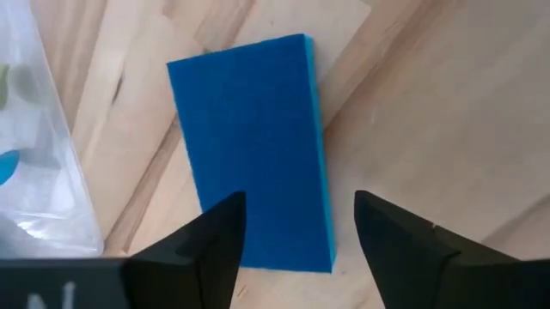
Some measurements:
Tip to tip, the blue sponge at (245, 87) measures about 10.1 cm.
